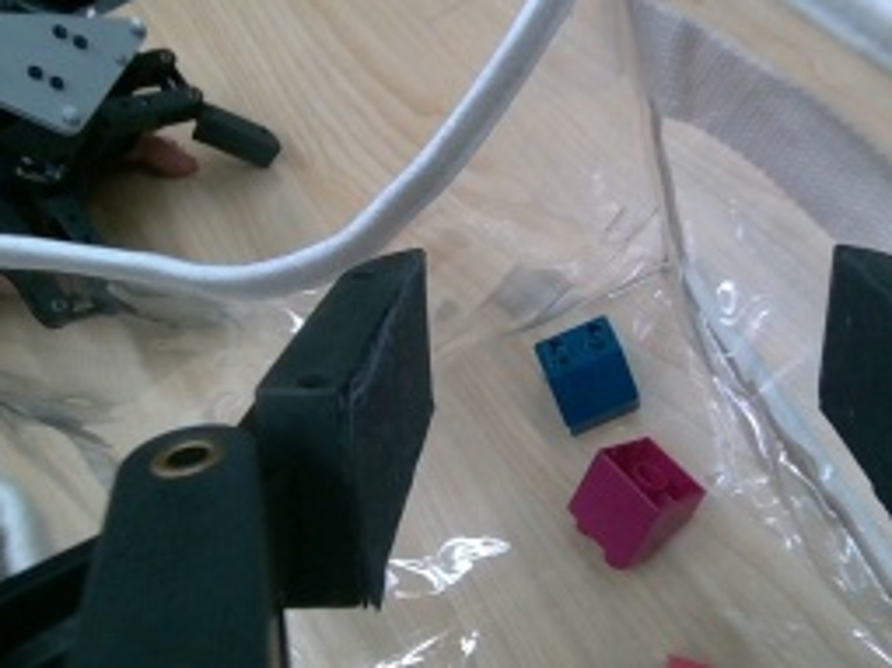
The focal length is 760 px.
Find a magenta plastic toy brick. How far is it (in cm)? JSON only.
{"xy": [638, 498], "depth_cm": 26.3}
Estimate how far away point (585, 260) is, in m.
0.351
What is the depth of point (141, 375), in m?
0.342
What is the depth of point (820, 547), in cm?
27.6
